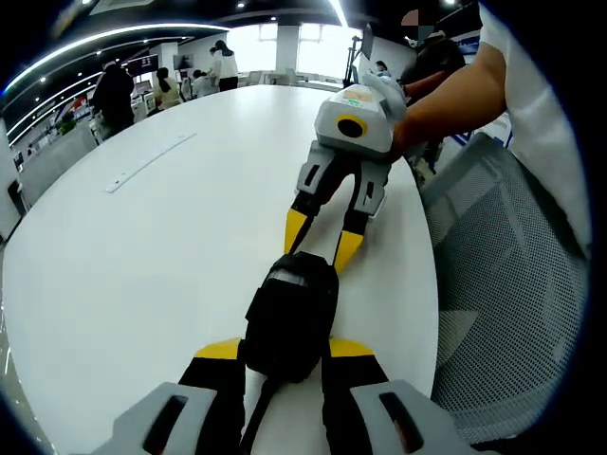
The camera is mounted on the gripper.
### How far is the point at 154,99 to the case near 290,313? Tell me briefly.
approx 150.2 inches

### Okay, the point at 174,189 versus the case near 290,313: which one's closer to the camera? Answer in a sentence.
The case near 290,313 is nearer the lens.

### I need the actual distance from the point at 404,336 to the point at 350,190, not the on-screen one. Tell me briefly.
9.3 inches

### What's the depth of the point at 404,336 in this frame? Answer in a sentence.
The camera is 6.4 inches from the point at 404,336.

### farther from camera: the point at 204,336 than the point at 265,195? Write 1 for yes and 0 for no.
0

### Along the viewing direction, how far away is the point at 350,190? Tell me briefly.
Estimated at 12.4 inches.

### What's the depth of the point at 192,292 in this frame? Tell me briefly.
Estimated at 7.0 inches.

### What's the distance to the point at 154,99 from the camera position? Answer in a sentence.
The camera is 81.6 inches from the point at 154,99.

